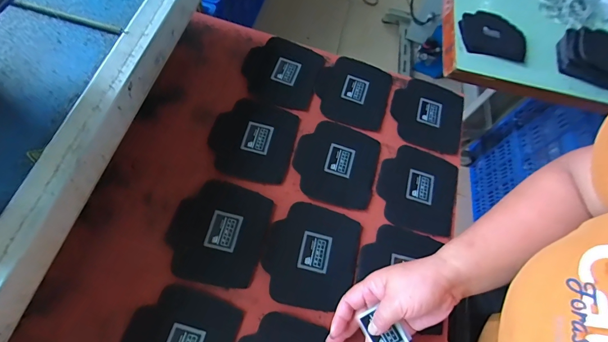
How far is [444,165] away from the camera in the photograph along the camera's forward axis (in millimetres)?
521

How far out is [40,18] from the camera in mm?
391

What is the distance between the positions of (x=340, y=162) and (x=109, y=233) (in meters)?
0.322

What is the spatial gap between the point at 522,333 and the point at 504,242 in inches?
4.16

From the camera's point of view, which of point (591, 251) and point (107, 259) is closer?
point (591, 251)

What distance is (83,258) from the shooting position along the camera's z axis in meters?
0.408

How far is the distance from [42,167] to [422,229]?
0.449 metres

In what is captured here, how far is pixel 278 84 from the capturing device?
21.81 inches

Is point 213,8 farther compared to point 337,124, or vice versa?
point 213,8

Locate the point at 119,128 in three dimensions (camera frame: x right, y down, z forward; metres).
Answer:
(-0.207, -0.048, 0.381)

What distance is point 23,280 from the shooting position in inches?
11.88

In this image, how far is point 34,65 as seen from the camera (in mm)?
366

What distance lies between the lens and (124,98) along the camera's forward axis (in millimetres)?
376

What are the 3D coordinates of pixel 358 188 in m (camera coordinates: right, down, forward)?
(0.080, 0.026, 0.488)

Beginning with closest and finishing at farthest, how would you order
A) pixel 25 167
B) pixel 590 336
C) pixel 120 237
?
pixel 590 336, pixel 25 167, pixel 120 237

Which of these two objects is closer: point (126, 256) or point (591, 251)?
point (591, 251)

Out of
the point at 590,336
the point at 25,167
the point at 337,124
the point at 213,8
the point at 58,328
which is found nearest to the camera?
the point at 590,336

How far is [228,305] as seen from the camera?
40.4 centimetres

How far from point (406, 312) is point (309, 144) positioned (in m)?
0.269

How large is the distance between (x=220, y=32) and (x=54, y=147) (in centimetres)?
35.6

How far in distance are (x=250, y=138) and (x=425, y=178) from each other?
27.1cm

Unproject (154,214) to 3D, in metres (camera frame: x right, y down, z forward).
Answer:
(-0.198, 0.058, 0.448)

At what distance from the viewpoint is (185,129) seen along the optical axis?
490mm
